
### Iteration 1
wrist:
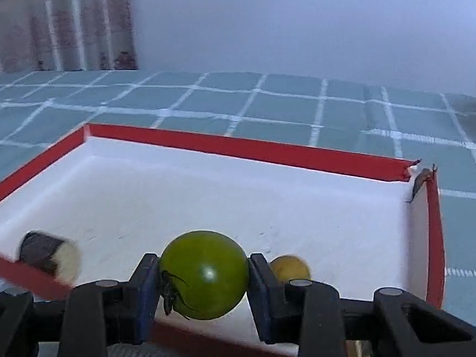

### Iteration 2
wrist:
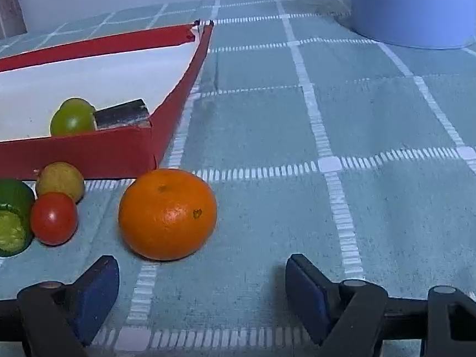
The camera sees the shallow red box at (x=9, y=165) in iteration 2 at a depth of 0.245 m.
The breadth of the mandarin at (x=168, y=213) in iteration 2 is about 0.043 m.
